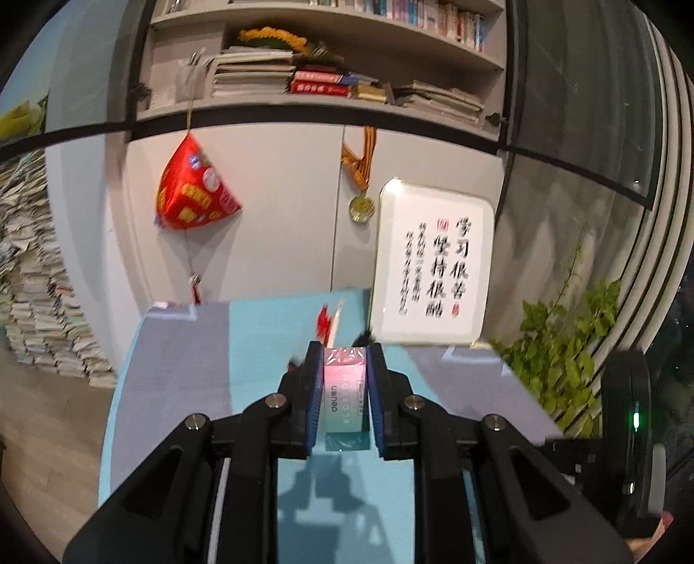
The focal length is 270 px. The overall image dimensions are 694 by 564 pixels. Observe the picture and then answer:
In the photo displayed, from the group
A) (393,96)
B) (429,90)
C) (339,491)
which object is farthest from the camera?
(393,96)

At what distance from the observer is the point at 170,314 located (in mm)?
385

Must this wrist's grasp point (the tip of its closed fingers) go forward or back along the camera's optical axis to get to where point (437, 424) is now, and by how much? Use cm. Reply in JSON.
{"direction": "back", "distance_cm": 6.8}

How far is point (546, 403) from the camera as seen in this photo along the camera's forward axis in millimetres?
490

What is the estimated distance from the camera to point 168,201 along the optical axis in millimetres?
353

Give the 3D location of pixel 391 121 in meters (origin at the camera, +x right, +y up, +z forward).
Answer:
(0.104, 0.393, 0.555)

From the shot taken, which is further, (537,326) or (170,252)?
(170,252)

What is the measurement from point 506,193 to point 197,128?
93.6 centimetres

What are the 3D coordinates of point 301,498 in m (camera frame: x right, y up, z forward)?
(-0.045, -0.205, 0.189)

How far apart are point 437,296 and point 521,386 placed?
0.656 feet

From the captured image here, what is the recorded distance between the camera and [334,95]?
49.2 centimetres

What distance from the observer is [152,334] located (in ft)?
1.10

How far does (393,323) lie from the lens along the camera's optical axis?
1.271 ft

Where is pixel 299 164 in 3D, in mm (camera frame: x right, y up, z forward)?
(-108, 262, 539)

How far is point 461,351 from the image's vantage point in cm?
38.4

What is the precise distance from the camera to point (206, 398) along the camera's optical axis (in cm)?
26.9

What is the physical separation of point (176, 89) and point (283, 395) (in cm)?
67.6

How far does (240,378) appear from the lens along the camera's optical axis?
0.30 meters

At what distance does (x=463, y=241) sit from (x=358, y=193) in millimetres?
320

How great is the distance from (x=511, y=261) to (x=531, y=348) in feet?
1.46

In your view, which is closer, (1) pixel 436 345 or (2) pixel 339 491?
(2) pixel 339 491

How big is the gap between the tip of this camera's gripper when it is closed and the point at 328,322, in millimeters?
115

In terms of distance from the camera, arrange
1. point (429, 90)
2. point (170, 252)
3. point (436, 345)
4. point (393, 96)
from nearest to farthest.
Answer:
point (436, 345) < point (170, 252) < point (429, 90) < point (393, 96)

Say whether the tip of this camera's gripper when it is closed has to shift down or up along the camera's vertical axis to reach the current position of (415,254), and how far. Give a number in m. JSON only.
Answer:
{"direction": "up", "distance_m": 0.077}

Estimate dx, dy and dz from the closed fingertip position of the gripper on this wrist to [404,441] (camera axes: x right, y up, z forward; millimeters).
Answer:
(15, -8, -69)

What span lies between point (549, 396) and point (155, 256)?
107.1cm

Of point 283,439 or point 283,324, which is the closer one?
point 283,439
